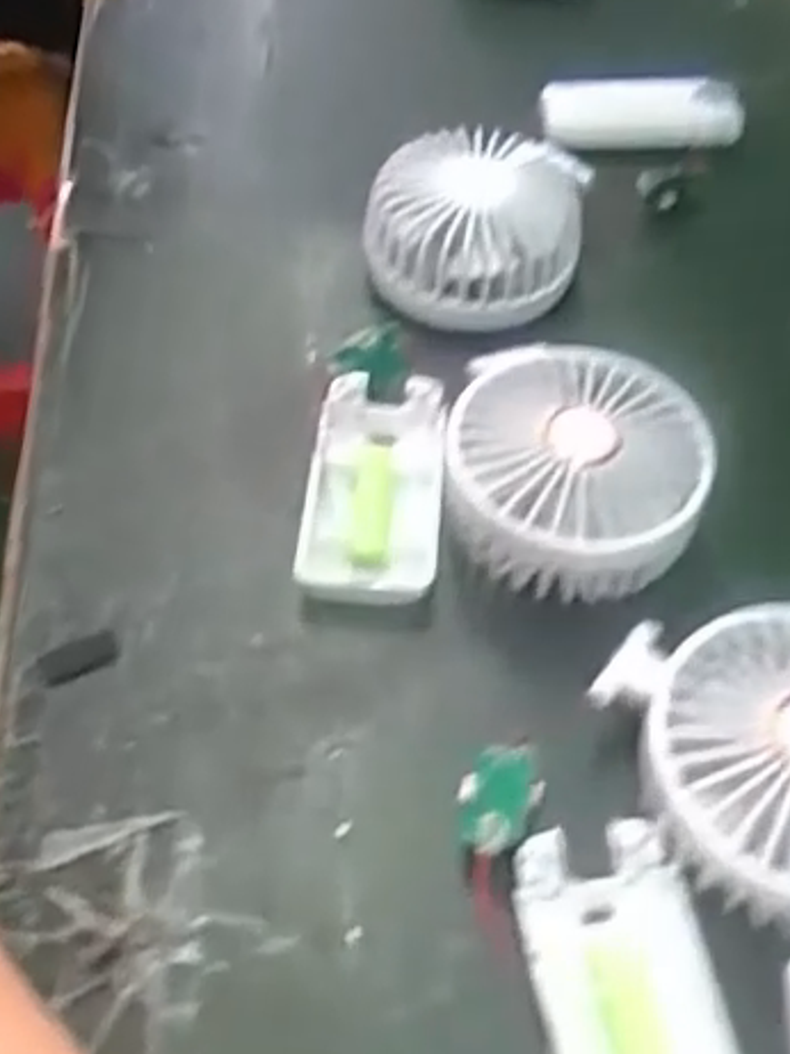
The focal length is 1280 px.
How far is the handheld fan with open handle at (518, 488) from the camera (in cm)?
43.3
